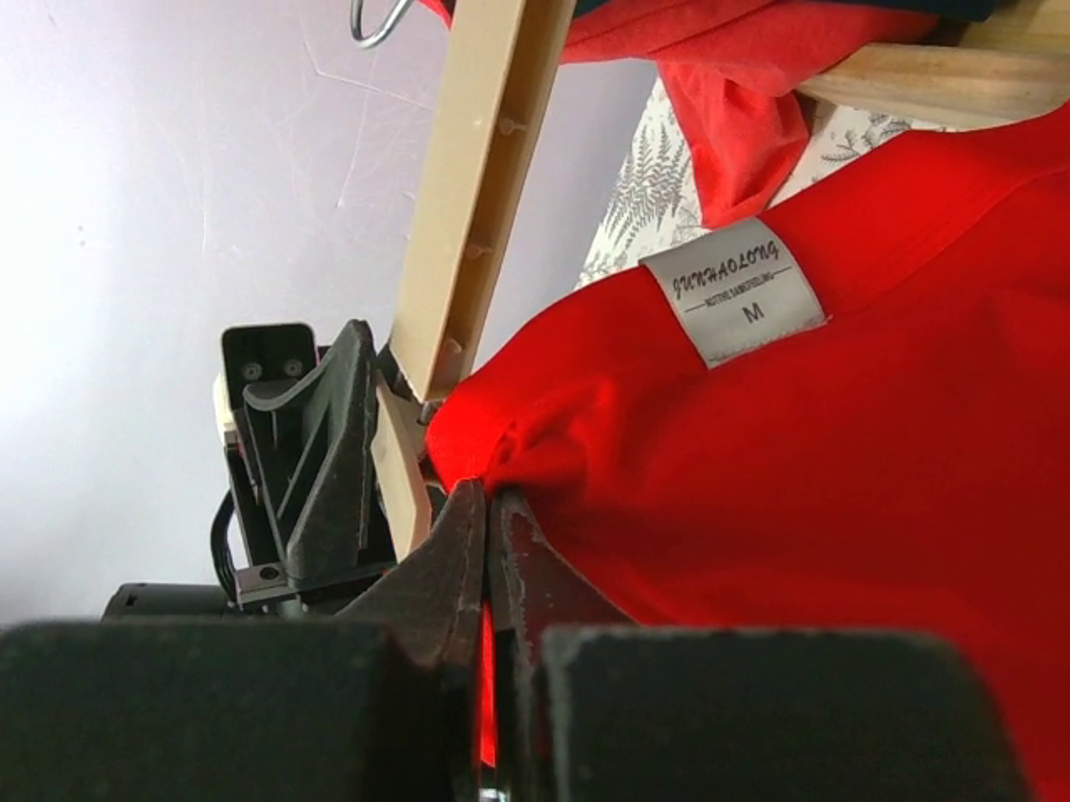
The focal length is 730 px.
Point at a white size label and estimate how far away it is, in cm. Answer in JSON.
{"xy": [731, 279], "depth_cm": 17.0}
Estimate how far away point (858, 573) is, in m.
0.146
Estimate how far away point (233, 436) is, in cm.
29.8
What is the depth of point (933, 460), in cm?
15.0
